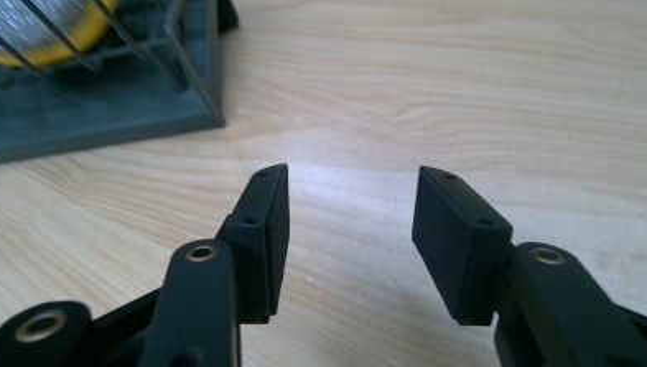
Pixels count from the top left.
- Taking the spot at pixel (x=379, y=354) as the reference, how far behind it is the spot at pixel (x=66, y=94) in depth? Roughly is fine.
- Approximately 8 centimeters
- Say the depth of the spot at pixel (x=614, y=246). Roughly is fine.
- Approximately 13 centimeters
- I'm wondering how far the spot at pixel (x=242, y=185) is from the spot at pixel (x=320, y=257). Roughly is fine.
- Approximately 6 centimeters
